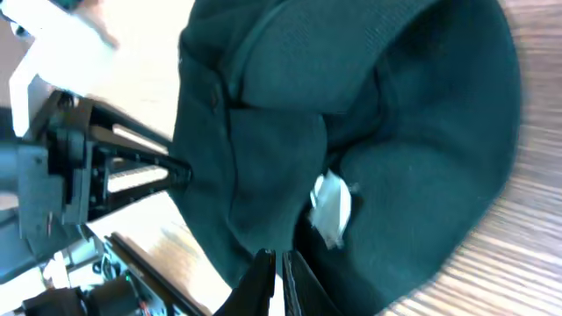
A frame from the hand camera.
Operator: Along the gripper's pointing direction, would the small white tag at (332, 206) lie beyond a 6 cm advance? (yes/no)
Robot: Yes
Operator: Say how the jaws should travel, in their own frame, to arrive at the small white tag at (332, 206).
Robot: Right: 3.5 cm, then down: 3.7 cm, then forward: 8.6 cm
